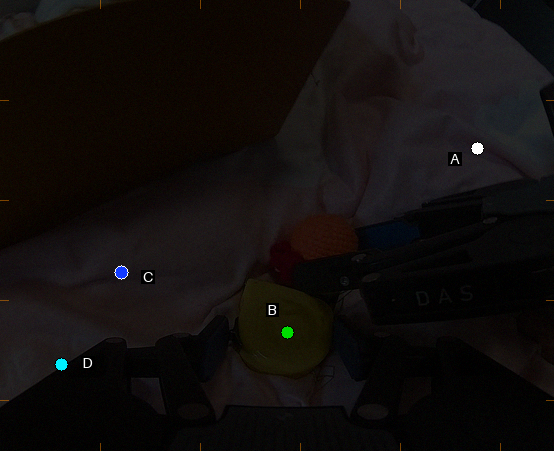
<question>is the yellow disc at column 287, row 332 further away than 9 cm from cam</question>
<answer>yes</answer>
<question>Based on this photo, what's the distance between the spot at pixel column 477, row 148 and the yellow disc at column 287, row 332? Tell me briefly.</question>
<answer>roughly 20.1 cm</answer>
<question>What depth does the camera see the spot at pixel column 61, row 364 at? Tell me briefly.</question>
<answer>10.6 cm from the camera.</answer>
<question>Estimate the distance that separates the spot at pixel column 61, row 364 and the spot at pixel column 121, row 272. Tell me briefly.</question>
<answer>5.7 cm</answer>
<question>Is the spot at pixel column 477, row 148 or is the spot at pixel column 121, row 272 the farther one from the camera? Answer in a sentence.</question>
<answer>The spot at pixel column 477, row 148 is further away.</answer>
